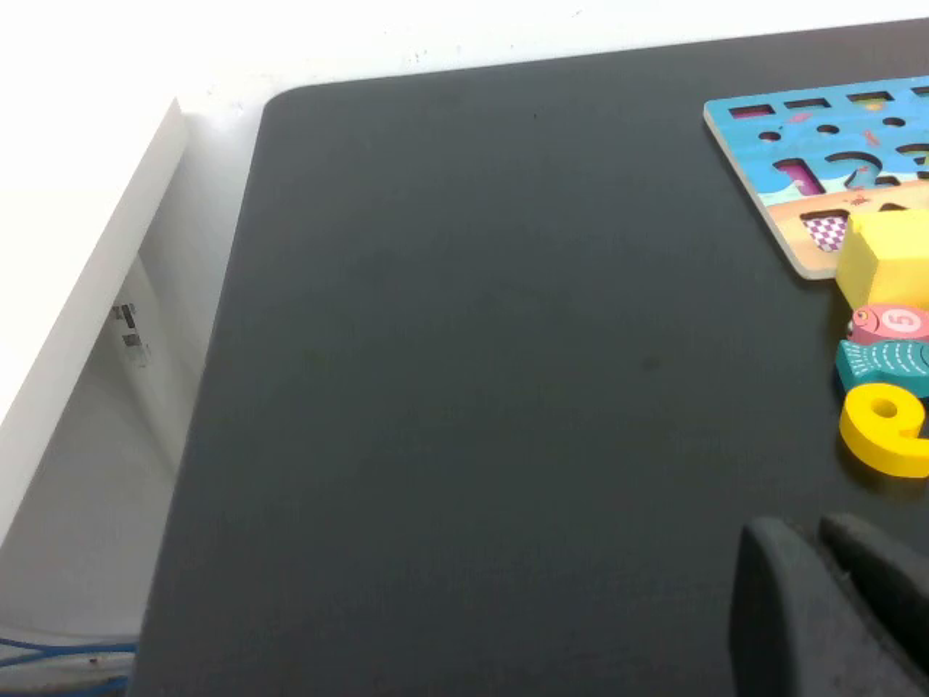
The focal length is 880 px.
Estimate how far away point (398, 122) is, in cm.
57.5
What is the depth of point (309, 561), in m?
0.319
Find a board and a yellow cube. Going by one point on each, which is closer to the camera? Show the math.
Board: at (820, 156), depth ≈ 49.3 cm
Yellow cube: at (886, 250), depth ≈ 37.7 cm
Comparison: 37.7 < 49.3
Closer to the camera: yellow cube
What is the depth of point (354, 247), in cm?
47.0
